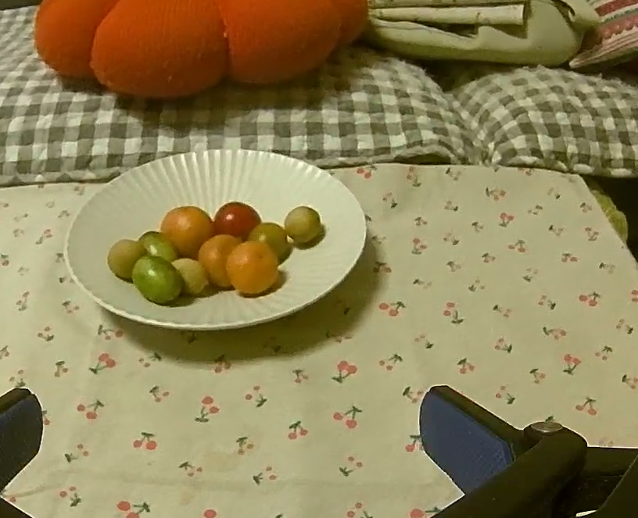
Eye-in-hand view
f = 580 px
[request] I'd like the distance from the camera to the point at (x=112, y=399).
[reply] Approximately 332 millimeters.
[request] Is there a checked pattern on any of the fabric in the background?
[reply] Yes, there is.
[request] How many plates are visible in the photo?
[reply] There is one plate visible.
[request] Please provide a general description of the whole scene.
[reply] A white plate with a fluted rim holds a group of small round fruits in green, yellow, orange and red, resting on a pale cloth printed with small cherries. Behind it are checked cushions, a plush orange object and some folded pale fabric. The dark jaws of a gripper are visible at the lower corners.
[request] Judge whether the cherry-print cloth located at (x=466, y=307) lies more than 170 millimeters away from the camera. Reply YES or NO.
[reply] YES.
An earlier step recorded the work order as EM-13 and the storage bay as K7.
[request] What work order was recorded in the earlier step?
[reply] The recorded work order was EM-13.
